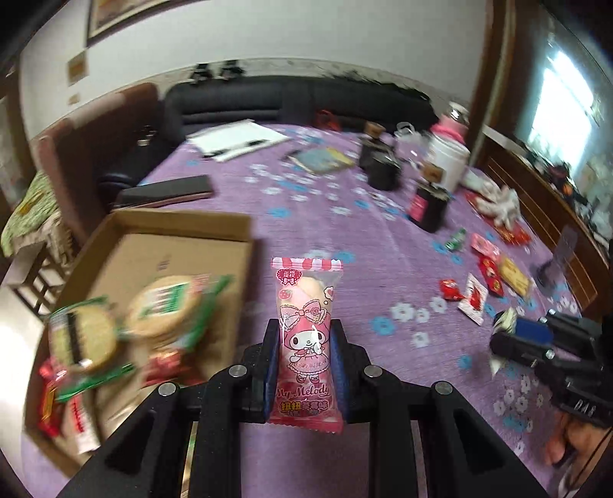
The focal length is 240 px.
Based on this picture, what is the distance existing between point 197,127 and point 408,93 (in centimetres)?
135.4

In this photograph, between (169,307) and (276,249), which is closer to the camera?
(169,307)

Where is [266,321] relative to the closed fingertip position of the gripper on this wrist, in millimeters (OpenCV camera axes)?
(-33, 17, 76)

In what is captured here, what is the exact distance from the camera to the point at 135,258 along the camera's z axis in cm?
23.0

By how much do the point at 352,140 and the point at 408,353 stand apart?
51.1 cm

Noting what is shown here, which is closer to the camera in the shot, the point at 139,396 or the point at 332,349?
the point at 332,349

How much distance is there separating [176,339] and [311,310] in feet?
0.35

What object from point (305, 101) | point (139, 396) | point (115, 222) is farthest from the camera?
point (305, 101)

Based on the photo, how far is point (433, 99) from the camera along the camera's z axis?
47.22 inches

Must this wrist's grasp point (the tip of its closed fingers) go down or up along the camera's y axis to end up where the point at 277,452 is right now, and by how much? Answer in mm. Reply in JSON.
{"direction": "down", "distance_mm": 104}

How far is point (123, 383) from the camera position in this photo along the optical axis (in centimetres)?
13.9

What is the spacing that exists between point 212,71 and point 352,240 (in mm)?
1604

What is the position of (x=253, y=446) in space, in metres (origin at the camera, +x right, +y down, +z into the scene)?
(-0.036, 0.135, 0.132)

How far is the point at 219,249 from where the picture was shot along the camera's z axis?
254mm

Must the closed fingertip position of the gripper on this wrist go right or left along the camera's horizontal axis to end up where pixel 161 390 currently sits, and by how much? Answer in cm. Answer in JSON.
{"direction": "left", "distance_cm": 4.8}

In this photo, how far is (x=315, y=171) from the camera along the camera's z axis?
393mm

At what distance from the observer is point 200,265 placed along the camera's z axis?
23.6cm

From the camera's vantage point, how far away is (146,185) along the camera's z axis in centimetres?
31.5

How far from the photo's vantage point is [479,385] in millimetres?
166

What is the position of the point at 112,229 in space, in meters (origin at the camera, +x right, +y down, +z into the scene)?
(-0.250, -0.045, 0.231)

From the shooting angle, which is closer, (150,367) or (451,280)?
(150,367)

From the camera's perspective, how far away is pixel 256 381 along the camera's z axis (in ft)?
0.25

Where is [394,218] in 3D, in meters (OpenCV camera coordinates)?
(0.133, -0.066, 0.321)

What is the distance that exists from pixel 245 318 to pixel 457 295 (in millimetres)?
237

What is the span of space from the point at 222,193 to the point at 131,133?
132.8 cm

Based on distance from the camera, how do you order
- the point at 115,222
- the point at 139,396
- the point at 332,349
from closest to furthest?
the point at 332,349
the point at 139,396
the point at 115,222

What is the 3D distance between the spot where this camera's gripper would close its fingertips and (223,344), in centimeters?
9.3
